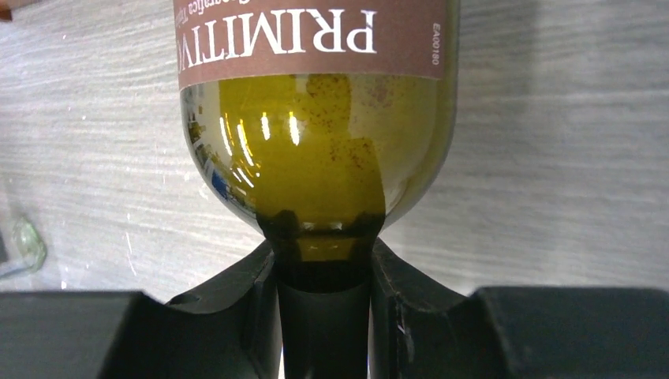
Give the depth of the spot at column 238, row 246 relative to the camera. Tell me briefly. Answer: The depth of the spot at column 238, row 246 is 0.232 metres.
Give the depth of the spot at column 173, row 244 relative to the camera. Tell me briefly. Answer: The range from the camera to the spot at column 173, row 244 is 0.264 metres.
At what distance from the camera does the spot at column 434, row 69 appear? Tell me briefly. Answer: In this image, the depth of the spot at column 434, row 69 is roughly 0.084 metres.
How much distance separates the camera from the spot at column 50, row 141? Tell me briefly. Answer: The spot at column 50, row 141 lies at roughly 0.318 metres from the camera.
